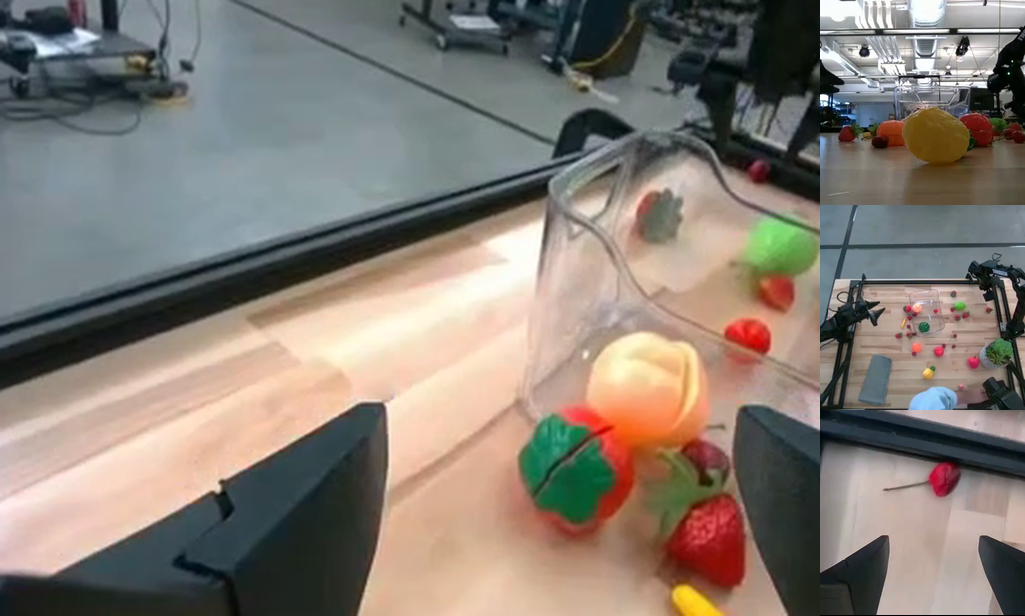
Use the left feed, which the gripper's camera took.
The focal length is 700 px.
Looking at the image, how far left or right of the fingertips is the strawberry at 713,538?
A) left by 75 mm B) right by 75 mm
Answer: B
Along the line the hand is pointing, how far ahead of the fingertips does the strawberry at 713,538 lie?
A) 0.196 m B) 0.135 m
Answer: B
